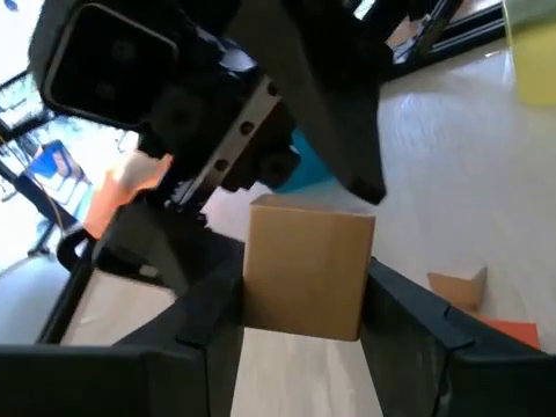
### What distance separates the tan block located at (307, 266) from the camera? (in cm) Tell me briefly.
8.4 centimeters.

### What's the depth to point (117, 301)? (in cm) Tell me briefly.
Close to 44.5 centimeters.

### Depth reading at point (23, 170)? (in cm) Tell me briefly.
Approximately 247.3 centimeters.

